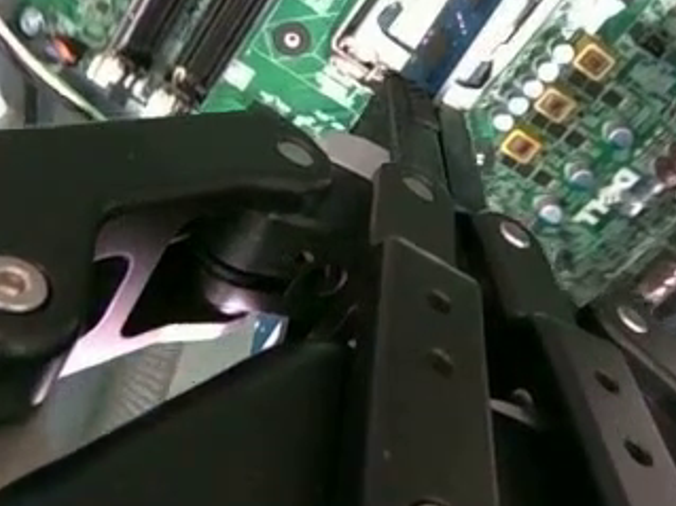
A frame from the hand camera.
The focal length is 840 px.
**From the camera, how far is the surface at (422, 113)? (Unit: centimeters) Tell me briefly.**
The camera sees the surface at (422, 113) at a depth of 16 cm.

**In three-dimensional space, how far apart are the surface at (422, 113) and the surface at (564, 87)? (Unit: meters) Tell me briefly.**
The straight-line distance between the surface at (422, 113) and the surface at (564, 87) is 0.12 m.

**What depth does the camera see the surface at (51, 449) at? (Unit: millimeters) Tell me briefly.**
The camera sees the surface at (51, 449) at a depth of 77 mm.

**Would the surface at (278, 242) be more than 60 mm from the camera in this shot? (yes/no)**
Yes

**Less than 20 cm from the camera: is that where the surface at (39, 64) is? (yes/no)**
No

